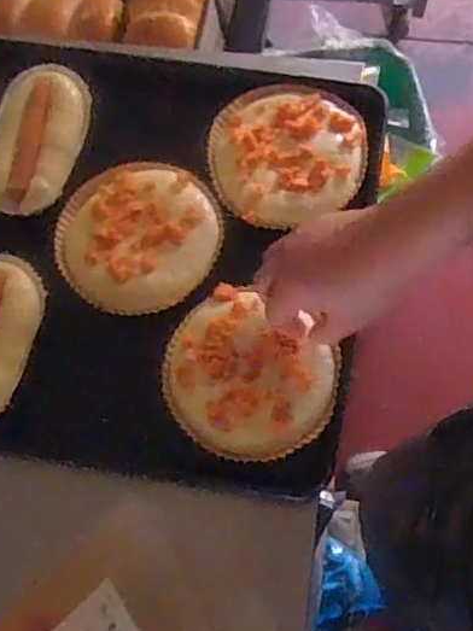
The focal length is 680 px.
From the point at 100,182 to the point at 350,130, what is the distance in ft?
0.791

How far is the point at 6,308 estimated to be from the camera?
0.607 metres

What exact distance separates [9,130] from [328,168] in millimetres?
313

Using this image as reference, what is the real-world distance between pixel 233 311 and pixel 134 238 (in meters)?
0.119

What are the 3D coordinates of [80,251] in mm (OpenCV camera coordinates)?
(-141, -57, 629)

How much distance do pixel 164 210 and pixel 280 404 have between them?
0.212 metres

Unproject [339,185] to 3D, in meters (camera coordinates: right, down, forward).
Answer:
(0.096, -0.120, 0.627)

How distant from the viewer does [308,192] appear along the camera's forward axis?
2.056 ft

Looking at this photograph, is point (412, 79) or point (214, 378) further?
point (412, 79)

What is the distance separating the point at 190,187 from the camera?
2.119 feet

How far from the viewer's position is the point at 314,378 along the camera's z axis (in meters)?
0.570

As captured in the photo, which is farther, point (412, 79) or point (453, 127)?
point (453, 127)

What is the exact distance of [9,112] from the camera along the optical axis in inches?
27.16

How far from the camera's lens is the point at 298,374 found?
57.2 centimetres

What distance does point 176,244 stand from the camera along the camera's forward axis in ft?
2.049

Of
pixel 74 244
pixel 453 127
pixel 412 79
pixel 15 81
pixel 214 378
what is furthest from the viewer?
pixel 453 127

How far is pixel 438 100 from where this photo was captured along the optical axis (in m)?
1.756

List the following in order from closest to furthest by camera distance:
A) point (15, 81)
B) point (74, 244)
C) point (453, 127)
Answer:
point (74, 244) → point (15, 81) → point (453, 127)

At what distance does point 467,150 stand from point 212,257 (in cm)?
26.2

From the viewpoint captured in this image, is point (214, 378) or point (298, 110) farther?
point (298, 110)

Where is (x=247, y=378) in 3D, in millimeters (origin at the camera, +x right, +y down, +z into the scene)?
(10, 54, 574)

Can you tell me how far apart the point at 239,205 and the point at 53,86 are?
0.747ft

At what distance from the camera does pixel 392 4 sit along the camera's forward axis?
5.635 ft
